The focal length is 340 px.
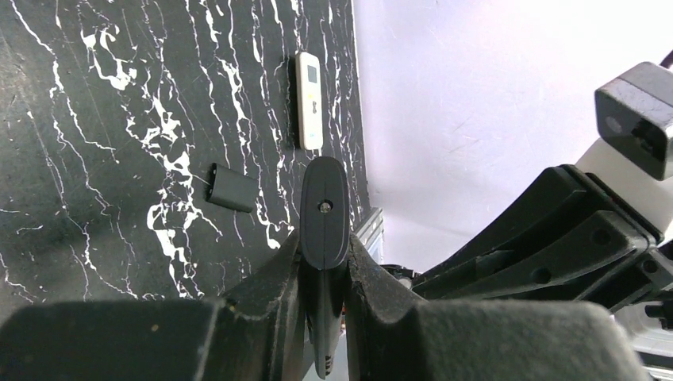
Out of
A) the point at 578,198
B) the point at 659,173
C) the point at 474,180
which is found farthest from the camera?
the point at 474,180

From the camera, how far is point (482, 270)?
0.199 metres

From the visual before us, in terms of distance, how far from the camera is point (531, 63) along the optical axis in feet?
2.077

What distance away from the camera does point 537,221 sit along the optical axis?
0.186m

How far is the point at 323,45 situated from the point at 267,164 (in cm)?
25.5

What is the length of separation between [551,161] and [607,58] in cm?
19.6

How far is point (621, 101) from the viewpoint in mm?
153

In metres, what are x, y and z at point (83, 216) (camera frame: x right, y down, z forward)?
(-0.169, 0.015, 0.232)

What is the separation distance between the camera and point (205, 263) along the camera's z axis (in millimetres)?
338

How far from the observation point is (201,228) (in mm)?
332

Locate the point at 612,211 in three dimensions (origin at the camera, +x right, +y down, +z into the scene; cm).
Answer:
(13.9, 0.9, 16.7)

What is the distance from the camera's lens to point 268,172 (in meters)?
0.431

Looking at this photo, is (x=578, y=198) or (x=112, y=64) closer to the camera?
(x=578, y=198)

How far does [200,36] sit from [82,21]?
0.109m

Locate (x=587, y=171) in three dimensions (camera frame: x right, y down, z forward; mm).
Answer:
(147, -13, 194)

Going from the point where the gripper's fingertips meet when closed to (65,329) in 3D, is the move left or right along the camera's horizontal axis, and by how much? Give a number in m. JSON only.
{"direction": "left", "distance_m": 0.023}

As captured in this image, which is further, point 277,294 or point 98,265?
point 98,265

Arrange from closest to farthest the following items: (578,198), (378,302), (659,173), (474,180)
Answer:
1. (378,302)
2. (659,173)
3. (578,198)
4. (474,180)

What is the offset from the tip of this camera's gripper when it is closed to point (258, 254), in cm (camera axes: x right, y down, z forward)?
(-8.5, 5.5, 26.6)

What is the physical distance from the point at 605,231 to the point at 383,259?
0.775 meters

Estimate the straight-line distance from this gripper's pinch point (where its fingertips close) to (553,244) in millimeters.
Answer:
120

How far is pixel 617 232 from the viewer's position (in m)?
0.156

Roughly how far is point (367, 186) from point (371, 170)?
0.146 feet

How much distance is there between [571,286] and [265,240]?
32.5 cm

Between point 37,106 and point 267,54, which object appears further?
point 267,54

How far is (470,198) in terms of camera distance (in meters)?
0.766

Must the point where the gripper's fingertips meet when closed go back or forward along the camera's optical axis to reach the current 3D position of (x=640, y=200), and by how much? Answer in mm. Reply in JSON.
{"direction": "forward", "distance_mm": 20}
